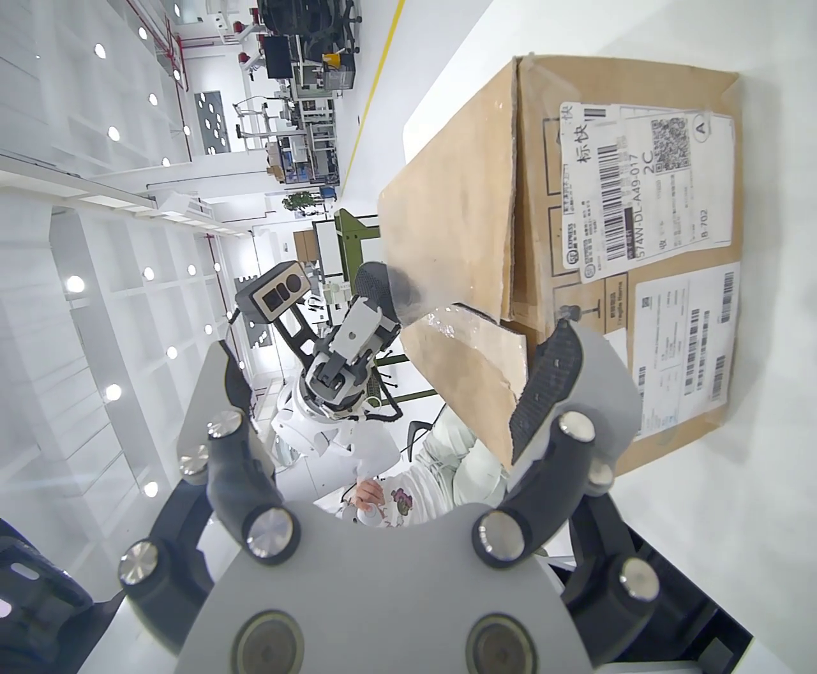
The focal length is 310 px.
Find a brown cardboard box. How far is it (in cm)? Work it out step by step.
Pixel: (472, 216)
Endpoints: (464, 106), (635, 285)
Size in pixels = sqrt((635 - 464)^2 + (285 - 106)^2) = 248 px
Actual size ≈ 13.4 cm
Distance = focal length * actual size / size in pixels = 310 * 13.4 / 248 = 16.8 cm
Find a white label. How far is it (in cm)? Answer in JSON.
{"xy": [685, 314], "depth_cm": 16.8}
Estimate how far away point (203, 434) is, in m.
0.08
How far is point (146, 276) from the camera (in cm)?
524.1
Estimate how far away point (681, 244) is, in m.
0.16
